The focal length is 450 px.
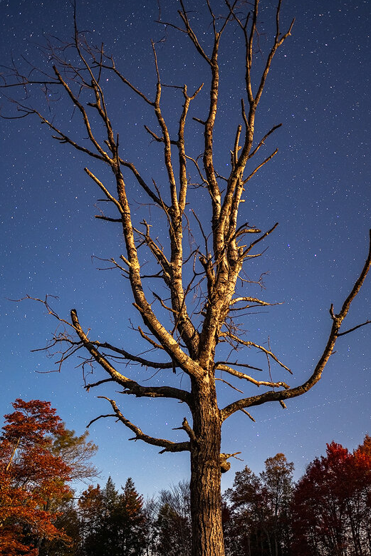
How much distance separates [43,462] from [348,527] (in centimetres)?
1977

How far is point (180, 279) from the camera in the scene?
31.6ft

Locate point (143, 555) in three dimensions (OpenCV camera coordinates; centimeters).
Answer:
(-369, 2438, 3792)

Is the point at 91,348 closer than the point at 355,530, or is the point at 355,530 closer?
the point at 91,348

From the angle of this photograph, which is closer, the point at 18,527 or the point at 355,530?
the point at 18,527

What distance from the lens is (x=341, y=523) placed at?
92.0ft

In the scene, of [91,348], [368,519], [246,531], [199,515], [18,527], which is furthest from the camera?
[246,531]

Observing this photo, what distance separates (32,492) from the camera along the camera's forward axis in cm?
2247

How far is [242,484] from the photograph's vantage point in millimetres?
35299

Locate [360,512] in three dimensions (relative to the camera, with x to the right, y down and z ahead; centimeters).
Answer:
(1125, 1500, 2766)

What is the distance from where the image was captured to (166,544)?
3543cm

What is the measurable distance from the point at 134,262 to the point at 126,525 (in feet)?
123

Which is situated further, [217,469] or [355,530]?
[355,530]

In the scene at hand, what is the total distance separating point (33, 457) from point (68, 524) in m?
16.4

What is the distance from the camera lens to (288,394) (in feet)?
28.4

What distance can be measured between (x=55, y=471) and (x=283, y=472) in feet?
65.2

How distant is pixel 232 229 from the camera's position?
32.7 ft

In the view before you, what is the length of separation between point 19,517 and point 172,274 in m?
19.6

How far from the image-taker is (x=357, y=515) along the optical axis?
2769cm

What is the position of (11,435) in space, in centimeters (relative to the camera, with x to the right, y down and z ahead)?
(-904, 820, 2303)

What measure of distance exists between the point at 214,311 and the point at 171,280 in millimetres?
1111

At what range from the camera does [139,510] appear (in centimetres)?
4130

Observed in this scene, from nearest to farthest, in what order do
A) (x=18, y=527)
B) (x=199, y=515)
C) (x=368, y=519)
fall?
(x=199, y=515)
(x=18, y=527)
(x=368, y=519)
